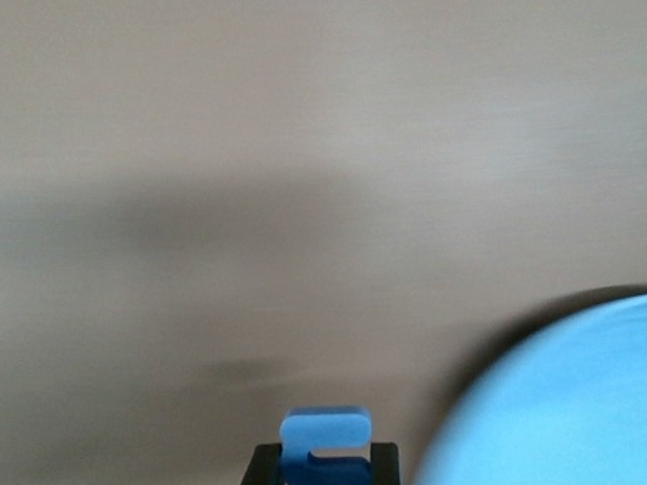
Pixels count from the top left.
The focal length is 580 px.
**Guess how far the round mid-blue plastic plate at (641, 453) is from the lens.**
~0.226 meters

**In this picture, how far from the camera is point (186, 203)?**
~0.227 meters

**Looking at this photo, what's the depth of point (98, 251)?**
~0.229 meters

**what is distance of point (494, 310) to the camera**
~0.228 meters

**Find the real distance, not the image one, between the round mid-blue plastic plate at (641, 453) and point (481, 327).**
~0.087 meters

